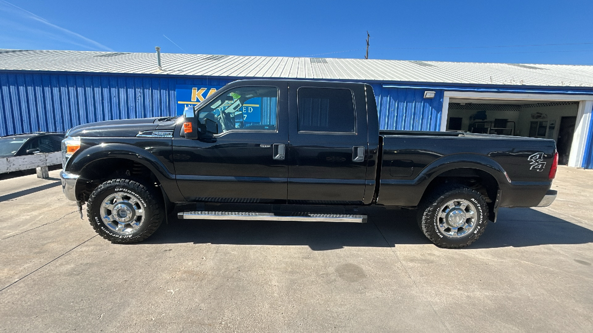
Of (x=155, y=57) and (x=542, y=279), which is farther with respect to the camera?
(x=155, y=57)

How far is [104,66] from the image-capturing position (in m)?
10.0

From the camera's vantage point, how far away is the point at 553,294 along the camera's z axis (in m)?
2.58

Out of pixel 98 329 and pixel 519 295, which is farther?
pixel 519 295

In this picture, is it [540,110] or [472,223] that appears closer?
[472,223]

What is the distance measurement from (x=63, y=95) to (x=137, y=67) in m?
2.56

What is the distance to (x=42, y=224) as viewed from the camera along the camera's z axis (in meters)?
4.00

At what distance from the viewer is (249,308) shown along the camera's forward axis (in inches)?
90.0

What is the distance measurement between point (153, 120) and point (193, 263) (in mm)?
2119

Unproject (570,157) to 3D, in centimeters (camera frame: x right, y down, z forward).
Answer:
(1100, -36, 1071)

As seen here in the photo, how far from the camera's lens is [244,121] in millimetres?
3473

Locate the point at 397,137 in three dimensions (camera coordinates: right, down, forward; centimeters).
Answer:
(122, -35, 324)

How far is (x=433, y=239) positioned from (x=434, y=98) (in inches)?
294

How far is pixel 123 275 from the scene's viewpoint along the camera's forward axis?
2.73 m

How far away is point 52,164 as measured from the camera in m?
7.09

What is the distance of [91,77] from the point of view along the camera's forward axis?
9.13m

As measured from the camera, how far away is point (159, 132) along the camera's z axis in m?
3.22

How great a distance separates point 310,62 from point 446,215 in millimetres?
11971

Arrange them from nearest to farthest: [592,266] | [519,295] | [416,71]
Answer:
[519,295] → [592,266] → [416,71]

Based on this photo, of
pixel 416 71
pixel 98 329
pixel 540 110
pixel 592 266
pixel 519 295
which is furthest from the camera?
pixel 540 110

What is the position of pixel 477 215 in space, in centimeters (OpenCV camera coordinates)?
(233, 63, 343)

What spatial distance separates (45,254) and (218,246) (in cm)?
193

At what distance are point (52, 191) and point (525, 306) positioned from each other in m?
8.25
